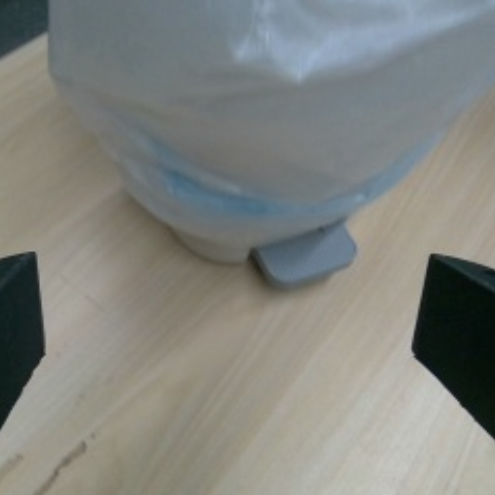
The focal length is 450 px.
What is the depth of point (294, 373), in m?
0.297
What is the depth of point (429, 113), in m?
0.175
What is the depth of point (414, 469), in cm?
26.8
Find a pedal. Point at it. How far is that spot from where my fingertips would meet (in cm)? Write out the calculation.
Where the fingertips would meet: pixel (227, 275), depth ≈ 11.4 cm
Pedal: pixel (304, 252), depth ≈ 30.9 cm
Ahead = object depth - fingertip depth = 30.9 - 11.4 = 19.5 cm
Right of the fingertips ≈ 6.9 cm
Down from the fingertips ≈ -0.3 cm
Straight-line distance = sqrt(ahead^2 + right^2 + down^2) = sqrt(19.5^2 + 6.9^2 + (-0.3)^2) = 20.7 cm
